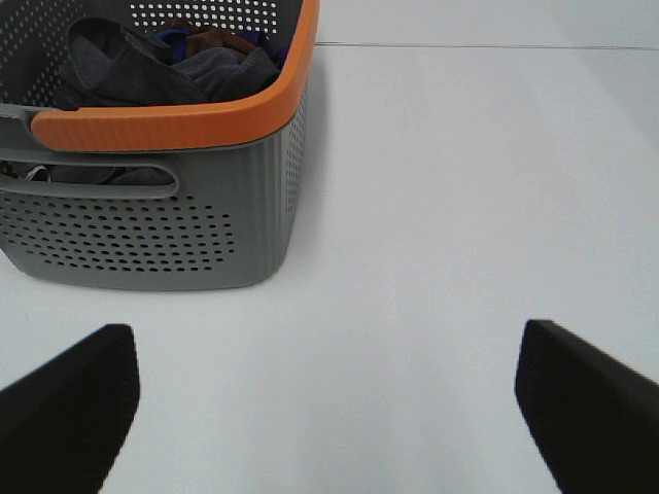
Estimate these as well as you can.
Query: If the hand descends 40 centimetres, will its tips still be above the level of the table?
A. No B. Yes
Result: A.
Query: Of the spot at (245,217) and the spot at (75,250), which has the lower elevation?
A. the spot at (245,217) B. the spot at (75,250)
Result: B.
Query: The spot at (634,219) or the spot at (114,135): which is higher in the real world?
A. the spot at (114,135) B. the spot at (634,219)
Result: A.
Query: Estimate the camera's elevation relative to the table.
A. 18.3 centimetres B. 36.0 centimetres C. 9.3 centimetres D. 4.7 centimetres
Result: B.
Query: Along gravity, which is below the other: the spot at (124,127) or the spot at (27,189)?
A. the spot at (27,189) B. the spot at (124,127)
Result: A.
